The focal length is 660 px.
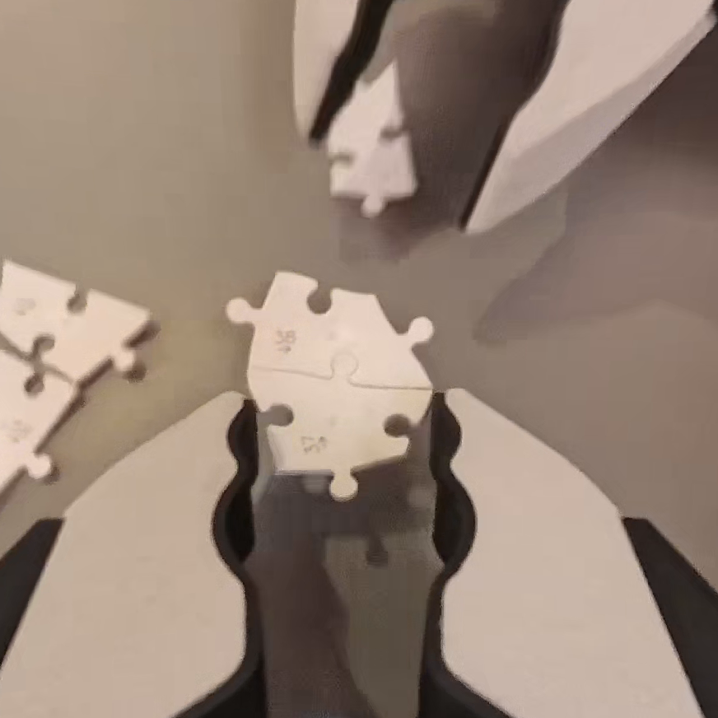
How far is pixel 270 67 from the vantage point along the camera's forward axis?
0.683 feet

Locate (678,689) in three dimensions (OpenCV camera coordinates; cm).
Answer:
(3.3, 3.5, 6.5)

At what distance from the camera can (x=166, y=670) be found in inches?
2.64

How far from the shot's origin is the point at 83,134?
0.196 m

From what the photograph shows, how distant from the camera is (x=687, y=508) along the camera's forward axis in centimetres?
16.7

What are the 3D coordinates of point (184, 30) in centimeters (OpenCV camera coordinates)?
(-5.2, -9.4, 21.1)

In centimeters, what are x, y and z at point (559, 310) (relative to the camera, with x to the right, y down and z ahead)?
(5.5, -1.1, 18.5)

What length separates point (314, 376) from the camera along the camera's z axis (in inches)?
5.72

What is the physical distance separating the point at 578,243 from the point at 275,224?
8.5 cm

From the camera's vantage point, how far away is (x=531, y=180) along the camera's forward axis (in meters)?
0.144

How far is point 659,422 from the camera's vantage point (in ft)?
0.575

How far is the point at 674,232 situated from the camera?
19.7cm

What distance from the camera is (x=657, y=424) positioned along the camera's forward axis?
0.175 m
